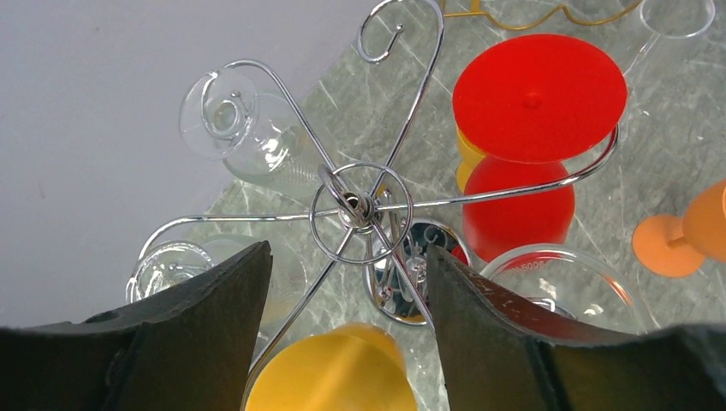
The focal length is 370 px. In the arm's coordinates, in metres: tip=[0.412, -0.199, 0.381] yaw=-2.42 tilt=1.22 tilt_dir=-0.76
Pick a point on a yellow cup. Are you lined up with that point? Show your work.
Yellow cup: at (336, 372)
Where the gripper would land if lowered vertically: (421, 306)
Gap right in the image ≈ -0.011 m
Gap up in the image ≈ -0.047 m
Image right, in the arm's axes = (cos(yaw), sin(yaw)) = (cos(-2.42), sin(-2.42)) = (-0.751, -0.661)
Image up, in the arm's axes = (-sin(yaw), cos(yaw)) = (0.661, -0.751)
Move = gap right × image right + gap up × image up = -0.011 × (-0.751, -0.661) + (-0.047) × (0.661, -0.751) = (-0.023, 0.043) m
Goal = tip + move = (0.412, -0.199) + (-0.023, 0.043) = (0.389, -0.156) m
Length of the move = √((-0.023)² + 0.043²) = 0.049 m
Lined up (within 0.02 m)? 0.049 ≥ 0.02, so no
